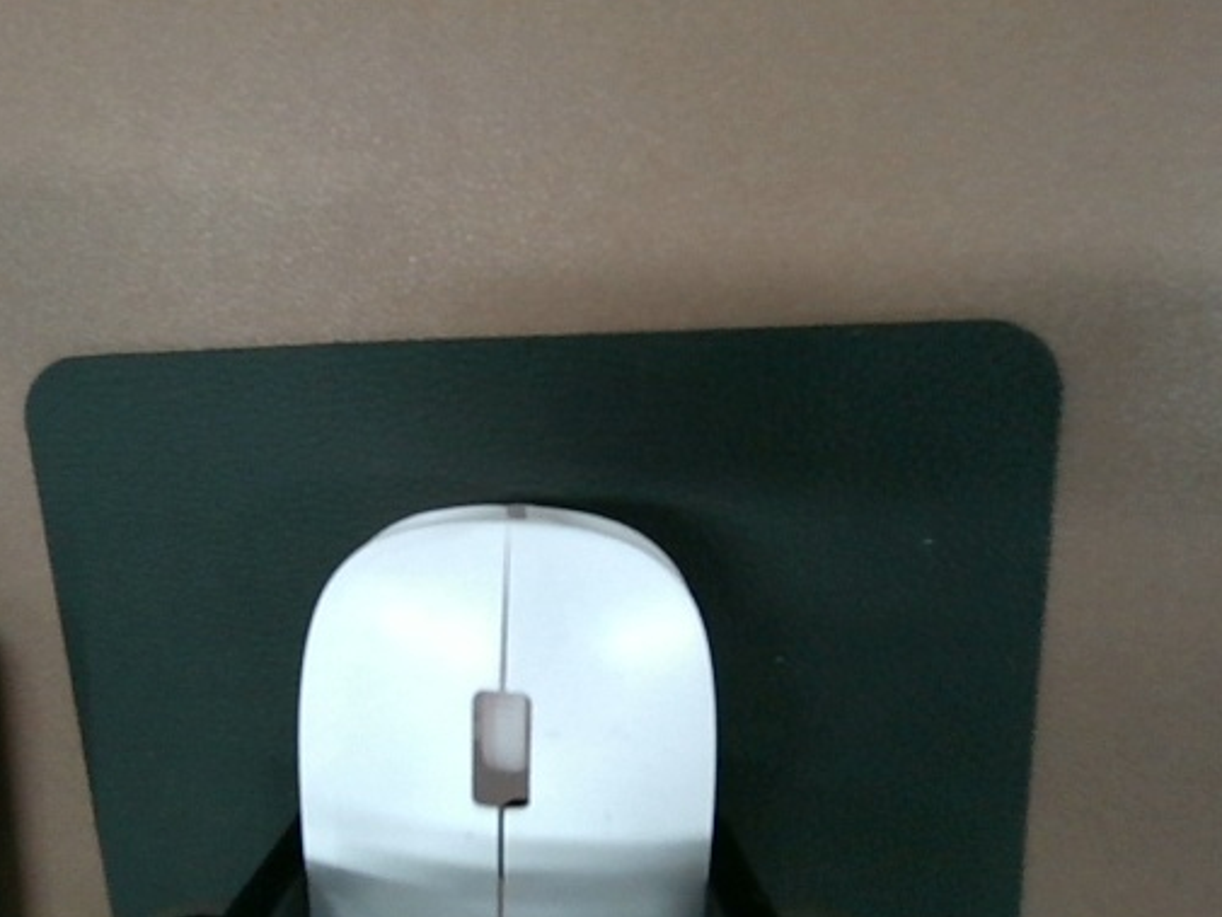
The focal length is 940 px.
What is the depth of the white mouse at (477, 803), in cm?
14.2
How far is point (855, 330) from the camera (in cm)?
14.2
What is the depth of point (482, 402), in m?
0.150
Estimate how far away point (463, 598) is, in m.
0.136
